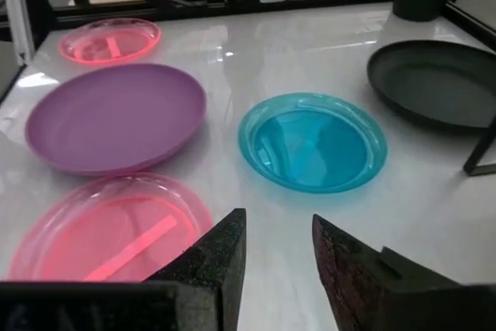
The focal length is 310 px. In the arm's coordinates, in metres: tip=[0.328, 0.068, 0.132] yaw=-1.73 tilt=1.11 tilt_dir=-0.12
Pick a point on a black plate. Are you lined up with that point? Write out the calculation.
Black plate: at (441, 80)
Spot straight below the gripper: (276, 329)
Error right in the image ≈ 0.237 m
Error up in the image ≈ 0.301 m
Image right, in the arm's axes = (cos(yaw), sin(yaw)) = (cos(-1.73), sin(-1.73)) = (-0.159, -0.987)
Image up, in the arm's axes = (-sin(yaw), cos(yaw)) = (0.987, -0.159)
Move = error right × image right + error up × image up = 0.237 × (-0.159, -0.987) + 0.301 × (0.987, -0.159) = (0.259, -0.282) m
Target = tip + move = (0.328, 0.068) + (0.259, -0.282) = (0.587, -0.214) m
Length of the move = √(0.259² + (-0.282)²) = 0.383 m
Lined up (within 0.02 m)? 0.383 ≥ 0.02, so no
